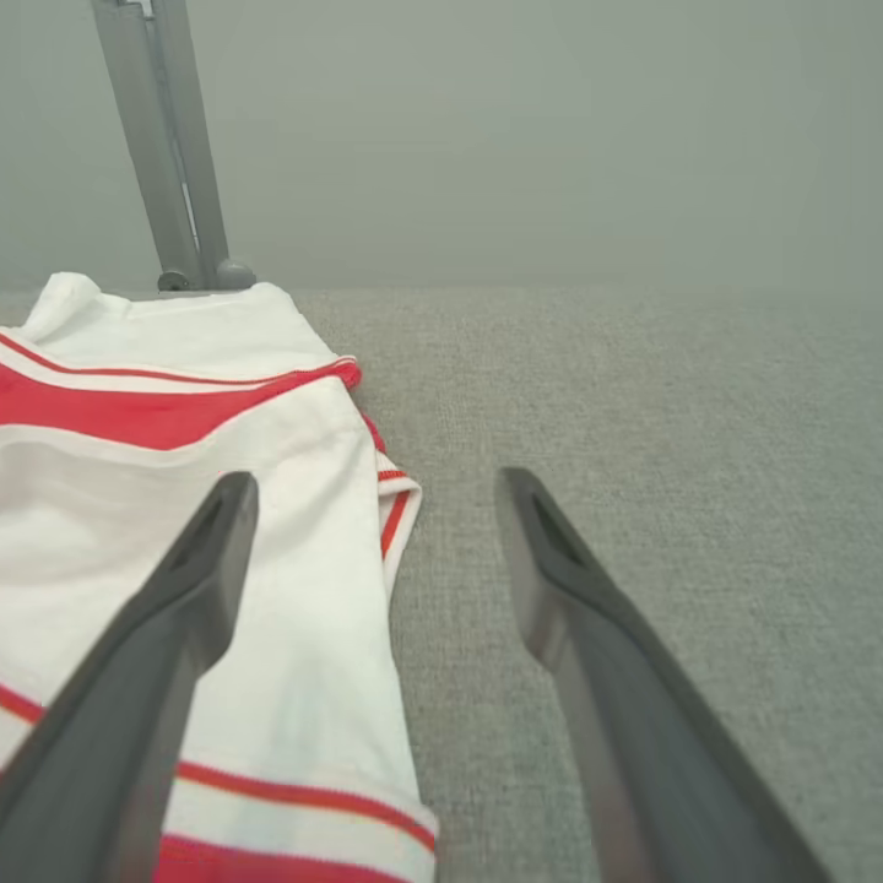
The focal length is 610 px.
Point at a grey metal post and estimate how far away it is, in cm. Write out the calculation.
Pixel: (166, 136)
Edges: (128, 153), (207, 134)
Apparent span = sqrt((207 - 128)**2 + (153 - 134)**2) = 81 px
Actual span ~ 7.1 cm
Depth = focal length * actual span / apparent span = 610 * 7.1 / 81 = 53.5 cm
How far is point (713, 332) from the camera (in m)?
0.270
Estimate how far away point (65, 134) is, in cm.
50.8
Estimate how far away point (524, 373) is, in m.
0.245
